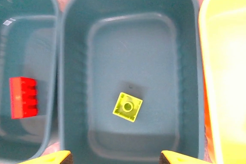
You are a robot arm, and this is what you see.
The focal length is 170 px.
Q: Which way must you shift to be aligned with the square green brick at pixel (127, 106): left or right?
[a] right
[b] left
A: [a] right
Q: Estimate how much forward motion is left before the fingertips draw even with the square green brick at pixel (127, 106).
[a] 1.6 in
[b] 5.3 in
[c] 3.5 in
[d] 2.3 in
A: [b] 5.3 in
